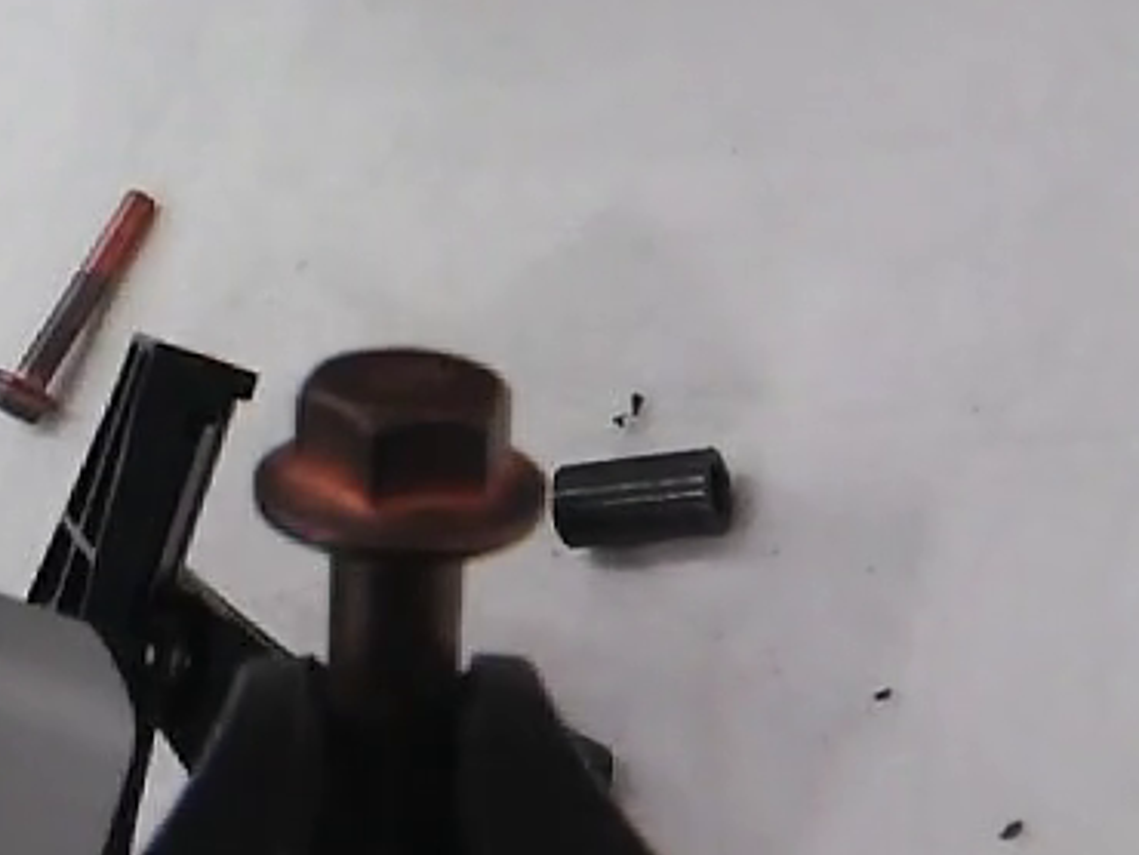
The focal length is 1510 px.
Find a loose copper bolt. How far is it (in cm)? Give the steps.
Location: (72, 306)
Opposite edges: (13, 416), (128, 192)
Size in the image = sqrt((128 - 13)^2 + (416 - 192)^2) = 252 px
True size: about 7.0 cm
Distance from the camera = focal length * true size / size in the image = 1510 * 7.0 / 252 = 41.9 cm
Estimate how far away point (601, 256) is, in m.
0.347
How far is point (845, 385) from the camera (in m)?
0.305
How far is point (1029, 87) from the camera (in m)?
0.311
